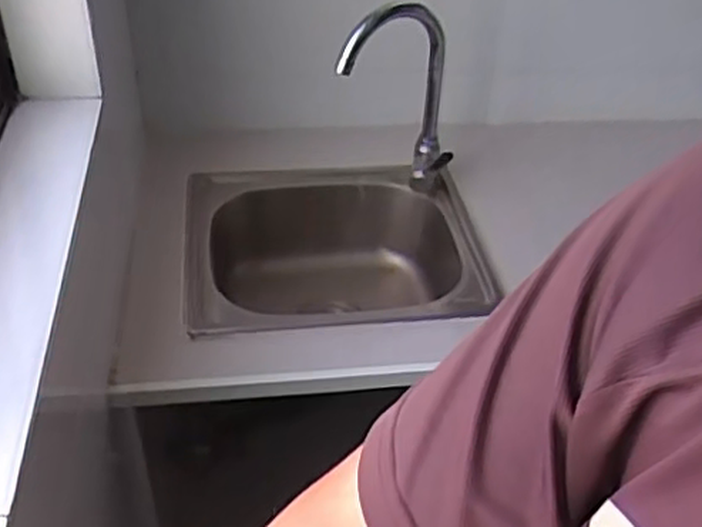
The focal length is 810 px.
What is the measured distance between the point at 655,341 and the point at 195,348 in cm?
77.1

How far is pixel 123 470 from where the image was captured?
1.346 metres

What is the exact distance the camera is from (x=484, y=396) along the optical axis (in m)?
0.347

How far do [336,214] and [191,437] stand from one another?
43.1 centimetres

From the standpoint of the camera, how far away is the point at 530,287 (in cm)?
34.8

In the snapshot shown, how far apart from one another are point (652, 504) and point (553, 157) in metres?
1.299

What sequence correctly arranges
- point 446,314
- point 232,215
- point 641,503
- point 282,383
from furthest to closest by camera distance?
point 232,215 → point 446,314 → point 282,383 → point 641,503

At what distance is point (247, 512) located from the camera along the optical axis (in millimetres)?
1447

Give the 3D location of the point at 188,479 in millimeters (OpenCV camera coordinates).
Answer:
(-270, 359, 1359)

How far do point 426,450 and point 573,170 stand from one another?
126.9 cm

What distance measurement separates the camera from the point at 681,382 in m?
0.278

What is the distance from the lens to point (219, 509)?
4.635ft

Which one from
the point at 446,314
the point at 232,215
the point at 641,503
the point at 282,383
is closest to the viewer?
the point at 641,503

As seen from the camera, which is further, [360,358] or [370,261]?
[370,261]

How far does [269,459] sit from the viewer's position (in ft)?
4.649

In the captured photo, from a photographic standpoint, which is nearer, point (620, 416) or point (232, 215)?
point (620, 416)

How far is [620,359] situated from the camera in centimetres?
29.7

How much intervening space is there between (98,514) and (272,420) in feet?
1.041

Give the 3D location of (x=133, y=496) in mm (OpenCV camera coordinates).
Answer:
(-362, 387, 1361)

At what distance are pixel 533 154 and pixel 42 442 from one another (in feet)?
3.178

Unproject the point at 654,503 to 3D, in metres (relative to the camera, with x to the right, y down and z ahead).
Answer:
(0.107, 0.085, 0.281)

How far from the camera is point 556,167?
1.520m

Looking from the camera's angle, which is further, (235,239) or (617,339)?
(235,239)
